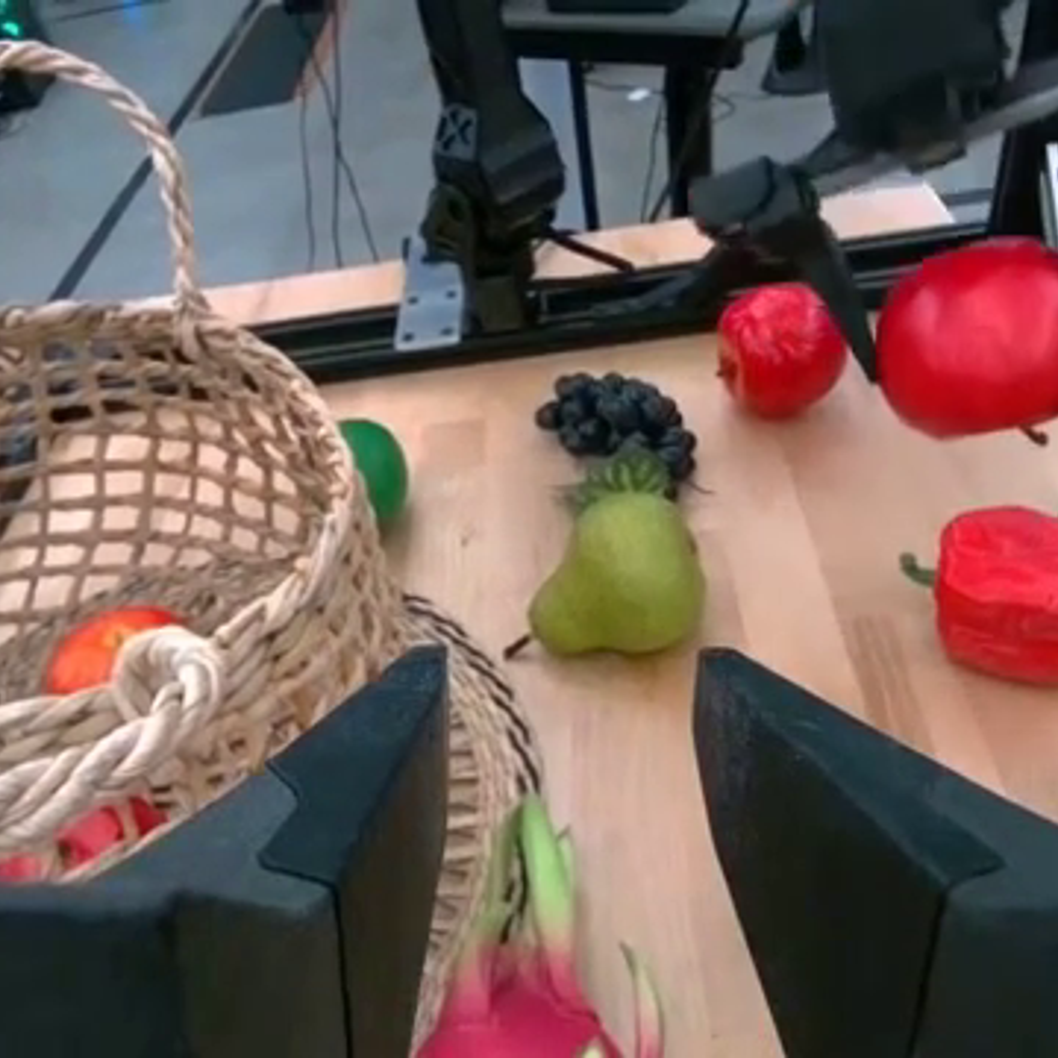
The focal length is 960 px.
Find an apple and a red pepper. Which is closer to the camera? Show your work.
Apple: at (994, 336), depth ≈ 34.5 cm
Red pepper: at (1033, 589), depth ≈ 41.6 cm
Depths: 34.5 < 41.6
Closer: apple
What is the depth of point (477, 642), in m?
0.524
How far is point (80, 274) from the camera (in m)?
2.982
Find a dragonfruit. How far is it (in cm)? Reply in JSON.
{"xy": [521, 997], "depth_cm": 32.0}
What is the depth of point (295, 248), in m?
2.918
